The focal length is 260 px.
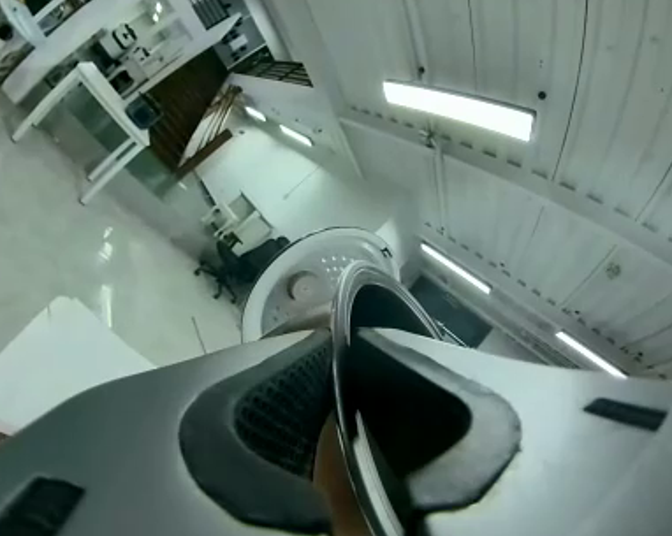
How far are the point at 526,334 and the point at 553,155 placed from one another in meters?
3.530

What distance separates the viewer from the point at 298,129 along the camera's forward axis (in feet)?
14.435

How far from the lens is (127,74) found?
9.037ft

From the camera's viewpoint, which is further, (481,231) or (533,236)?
(481,231)

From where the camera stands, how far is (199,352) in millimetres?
1959

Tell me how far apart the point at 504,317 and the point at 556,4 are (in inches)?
176.69

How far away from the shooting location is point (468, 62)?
139.9 centimetres

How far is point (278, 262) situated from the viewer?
1.078 feet

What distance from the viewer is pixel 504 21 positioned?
975 millimetres

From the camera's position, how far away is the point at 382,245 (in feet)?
1.337

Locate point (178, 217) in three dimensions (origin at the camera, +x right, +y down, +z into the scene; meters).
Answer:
(-1.897, -0.537, 2.896)

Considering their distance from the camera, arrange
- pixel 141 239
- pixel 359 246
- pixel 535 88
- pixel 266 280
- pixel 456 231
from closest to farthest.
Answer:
pixel 266 280 < pixel 359 246 < pixel 535 88 < pixel 141 239 < pixel 456 231

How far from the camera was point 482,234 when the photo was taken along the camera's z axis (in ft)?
10.267

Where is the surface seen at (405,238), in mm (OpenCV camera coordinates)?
(1123, -459, 4209)

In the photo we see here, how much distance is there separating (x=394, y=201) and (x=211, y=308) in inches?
109.02

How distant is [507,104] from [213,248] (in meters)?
3.408

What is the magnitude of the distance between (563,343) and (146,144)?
219.84 inches

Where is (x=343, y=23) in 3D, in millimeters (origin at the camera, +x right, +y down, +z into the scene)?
(70, -2342, 1872)

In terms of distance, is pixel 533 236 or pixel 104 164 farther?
pixel 533 236

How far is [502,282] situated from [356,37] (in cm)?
357.9

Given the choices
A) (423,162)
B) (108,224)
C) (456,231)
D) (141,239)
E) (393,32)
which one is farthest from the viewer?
(456,231)

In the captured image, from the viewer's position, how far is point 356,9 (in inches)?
63.97

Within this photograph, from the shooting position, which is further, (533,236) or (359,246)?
(533,236)
